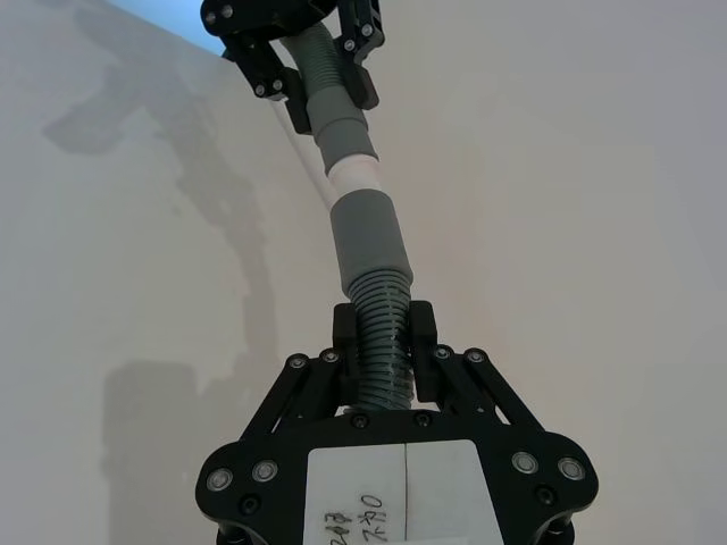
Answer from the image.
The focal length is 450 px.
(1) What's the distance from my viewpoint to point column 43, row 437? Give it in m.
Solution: 0.243 m or so.
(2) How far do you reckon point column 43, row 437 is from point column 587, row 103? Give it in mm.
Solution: roughly 511 mm
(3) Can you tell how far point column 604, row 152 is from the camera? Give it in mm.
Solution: Looks like 423 mm.
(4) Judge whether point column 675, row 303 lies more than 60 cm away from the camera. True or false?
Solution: false
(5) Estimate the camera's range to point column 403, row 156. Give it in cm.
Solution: I'd estimate 51.9 cm.
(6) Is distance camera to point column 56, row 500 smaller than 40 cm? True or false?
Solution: true
